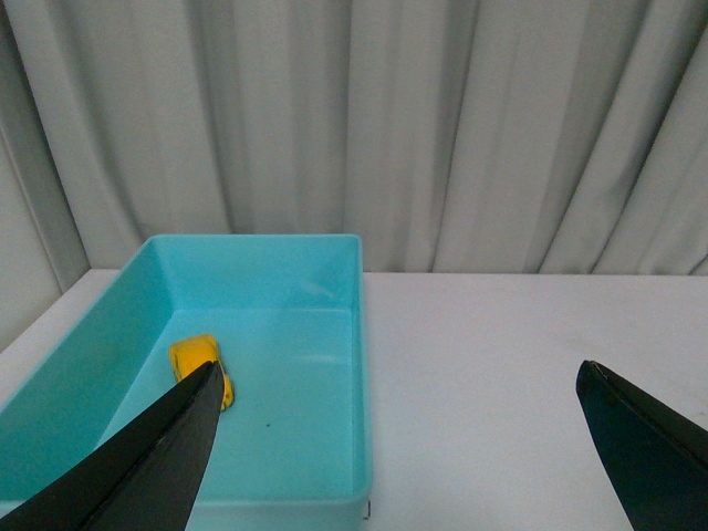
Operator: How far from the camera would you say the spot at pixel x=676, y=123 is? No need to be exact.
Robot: 48 cm
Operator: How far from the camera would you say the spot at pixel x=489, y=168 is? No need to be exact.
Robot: 50 cm
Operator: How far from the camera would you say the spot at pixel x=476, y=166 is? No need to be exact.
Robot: 50 cm
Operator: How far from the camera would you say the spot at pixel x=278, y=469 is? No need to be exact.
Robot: 36 cm
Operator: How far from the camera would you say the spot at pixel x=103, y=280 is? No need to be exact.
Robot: 61 cm
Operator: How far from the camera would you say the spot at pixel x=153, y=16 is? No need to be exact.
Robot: 42 cm
